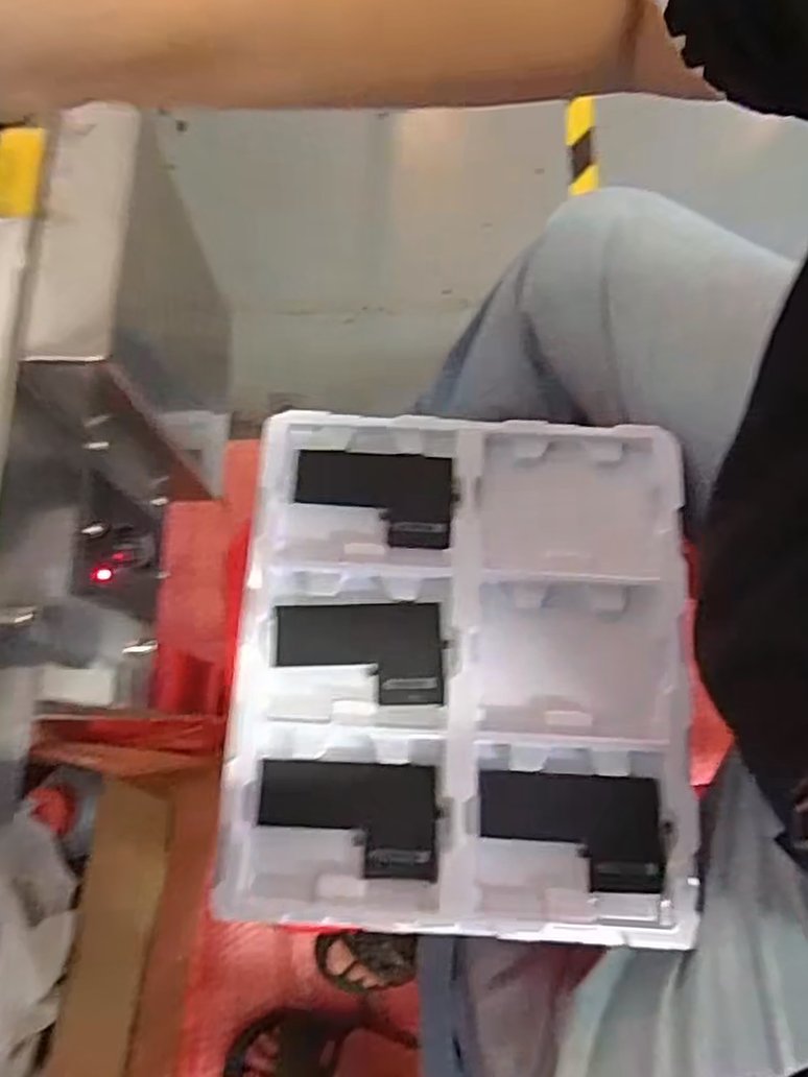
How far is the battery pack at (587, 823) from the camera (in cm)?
43.1
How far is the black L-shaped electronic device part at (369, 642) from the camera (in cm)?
46.2
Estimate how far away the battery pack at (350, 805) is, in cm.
43.4
